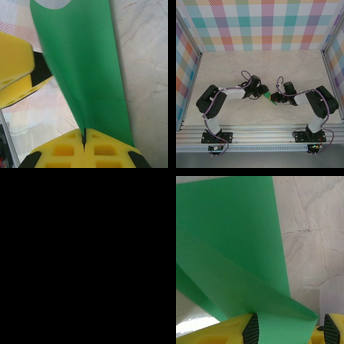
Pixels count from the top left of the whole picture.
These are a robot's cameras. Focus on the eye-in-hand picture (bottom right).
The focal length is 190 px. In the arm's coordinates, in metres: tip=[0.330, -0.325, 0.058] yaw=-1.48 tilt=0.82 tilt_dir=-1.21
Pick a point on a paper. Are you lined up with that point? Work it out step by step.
Paper: at (219, 240)
Spot straight below the gripper: (266, 308)
Error right in the image ~ -0.016 m
Error up in the image ~ 0.039 m
Image right, in the arm's axes = (cos(yaw), sin(yaw)) = (cos(-1.48), sin(-1.48)) = (0.091, -0.996)
Image up, in the arm's axes = (-sin(yaw), cos(yaw)) = (0.996, 0.091)
Move = error right * image right + error up * image up = -0.016 * (0.091, -0.996) + 0.039 * (0.996, 0.091) = (0.037, 0.019) m
New position = tip + move = (0.330, -0.325) + (0.037, 0.019) = (0.367, -0.306) m
Distance to move = sqrt(0.037**2 + 0.019**2) = 0.042 m
Lined up (within 0.02 m)? 0.042 >= 0.02, so no
